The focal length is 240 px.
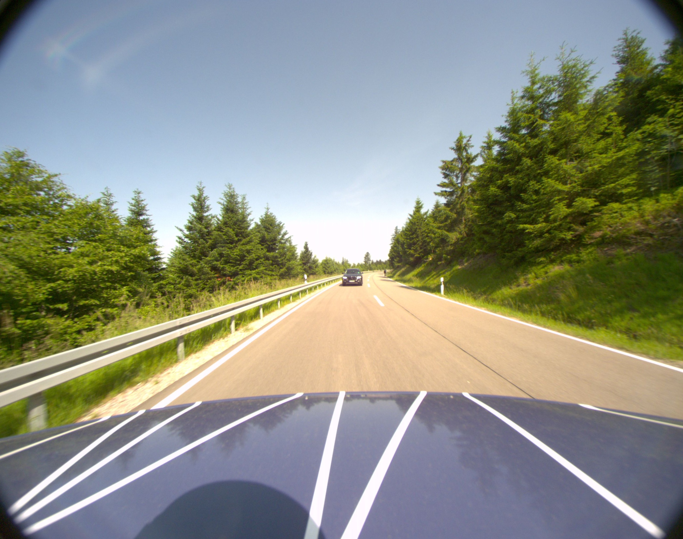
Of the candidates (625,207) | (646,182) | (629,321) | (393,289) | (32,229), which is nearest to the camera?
(629,321)

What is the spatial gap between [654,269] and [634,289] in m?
0.90

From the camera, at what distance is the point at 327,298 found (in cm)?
1436

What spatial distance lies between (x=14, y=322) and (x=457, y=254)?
25918mm

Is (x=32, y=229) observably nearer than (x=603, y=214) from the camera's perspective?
Yes

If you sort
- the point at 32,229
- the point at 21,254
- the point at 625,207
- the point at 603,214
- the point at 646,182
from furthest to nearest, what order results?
1. the point at 646,182
2. the point at 603,214
3. the point at 625,207
4. the point at 32,229
5. the point at 21,254

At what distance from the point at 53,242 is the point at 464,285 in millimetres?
19984

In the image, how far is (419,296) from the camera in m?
14.3

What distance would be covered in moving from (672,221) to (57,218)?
20458 millimetres

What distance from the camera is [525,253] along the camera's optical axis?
475 inches

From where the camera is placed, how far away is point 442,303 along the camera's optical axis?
1132cm

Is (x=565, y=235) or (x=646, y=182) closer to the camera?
(x=565, y=235)

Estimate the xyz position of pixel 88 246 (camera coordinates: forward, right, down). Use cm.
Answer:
(915, -968, -96)

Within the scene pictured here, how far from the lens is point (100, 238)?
30.0 ft

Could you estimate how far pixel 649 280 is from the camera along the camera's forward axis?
6903 millimetres

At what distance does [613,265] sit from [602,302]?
2012 millimetres

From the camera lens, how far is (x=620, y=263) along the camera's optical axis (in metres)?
8.12

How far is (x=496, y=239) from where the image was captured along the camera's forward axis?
43.6 feet

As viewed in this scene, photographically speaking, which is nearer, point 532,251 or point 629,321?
point 629,321

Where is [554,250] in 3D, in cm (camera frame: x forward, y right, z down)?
(1136, 1000, -100)

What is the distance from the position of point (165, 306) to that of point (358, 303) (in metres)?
17.0

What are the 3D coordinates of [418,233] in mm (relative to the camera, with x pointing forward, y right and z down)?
(38415, 12038, -6258)

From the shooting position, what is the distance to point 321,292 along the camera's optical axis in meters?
17.8
